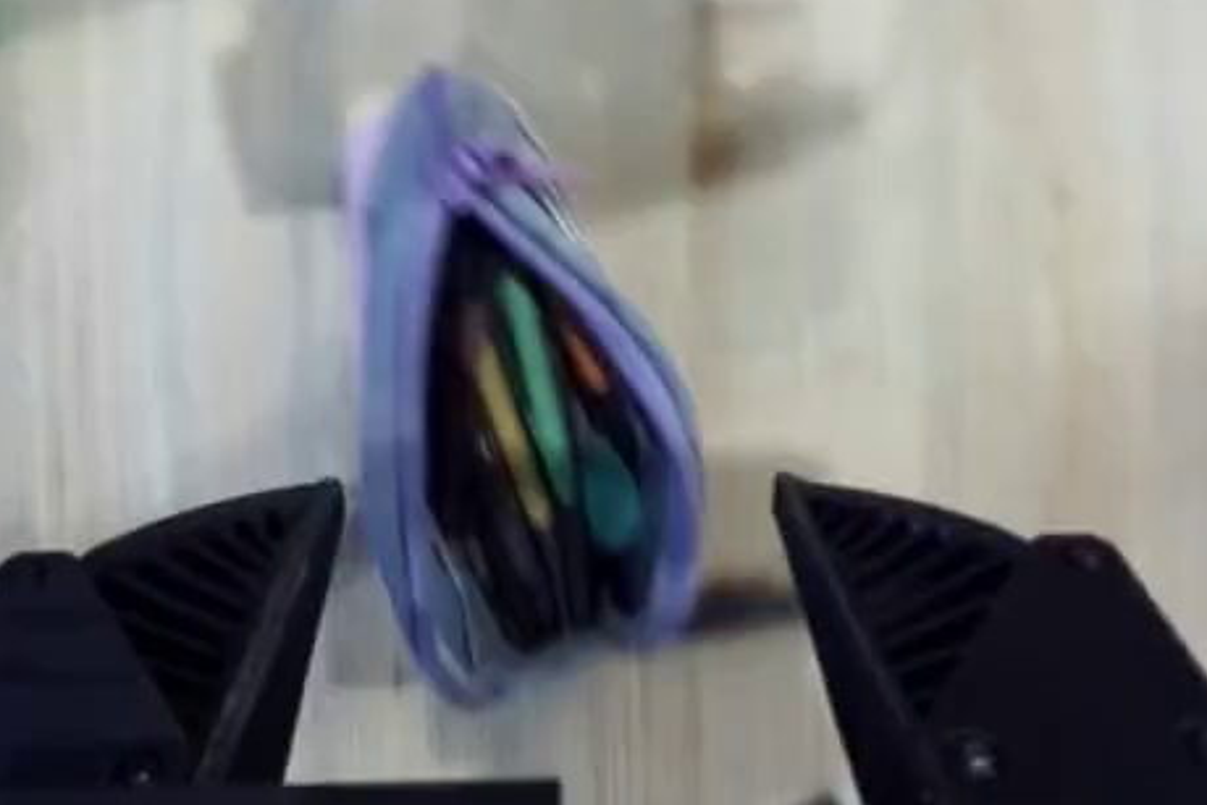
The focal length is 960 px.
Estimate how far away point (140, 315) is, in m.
0.37
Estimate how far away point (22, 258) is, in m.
0.37
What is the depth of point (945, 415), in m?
0.38
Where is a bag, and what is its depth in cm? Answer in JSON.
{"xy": [457, 205], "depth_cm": 28.9}
